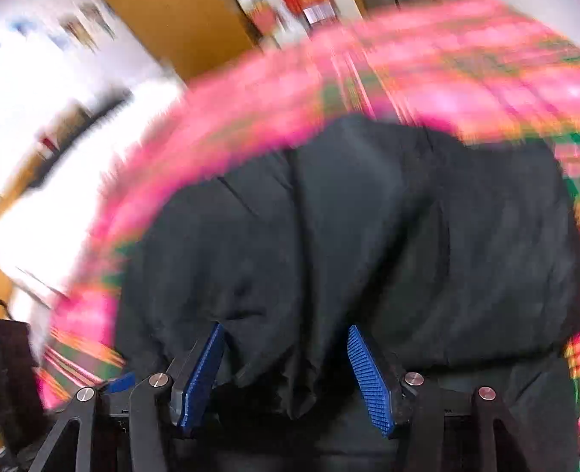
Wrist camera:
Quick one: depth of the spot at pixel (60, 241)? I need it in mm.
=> 513
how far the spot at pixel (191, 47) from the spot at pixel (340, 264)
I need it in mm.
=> 2401
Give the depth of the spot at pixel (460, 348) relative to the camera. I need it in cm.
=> 11.2
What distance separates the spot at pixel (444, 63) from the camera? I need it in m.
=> 0.354
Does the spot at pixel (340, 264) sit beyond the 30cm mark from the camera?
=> No
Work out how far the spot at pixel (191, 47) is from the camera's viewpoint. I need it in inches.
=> 66.6
